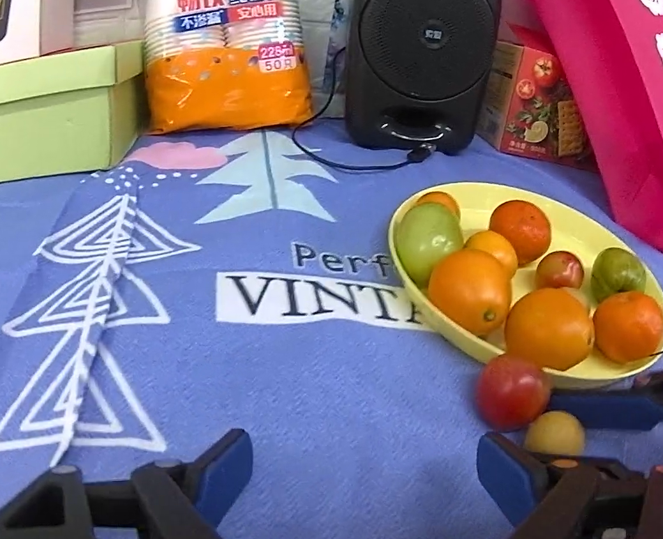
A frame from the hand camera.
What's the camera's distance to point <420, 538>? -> 13.7 centimetres
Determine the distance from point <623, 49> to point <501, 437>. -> 36.2 centimetres
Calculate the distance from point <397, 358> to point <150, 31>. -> 34.0 centimetres
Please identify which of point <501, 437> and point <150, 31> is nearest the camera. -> point <501, 437>
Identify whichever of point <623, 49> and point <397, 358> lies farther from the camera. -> point <623, 49>
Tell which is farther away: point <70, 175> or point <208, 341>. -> point <70, 175>
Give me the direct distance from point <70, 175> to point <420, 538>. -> 33.3 centimetres
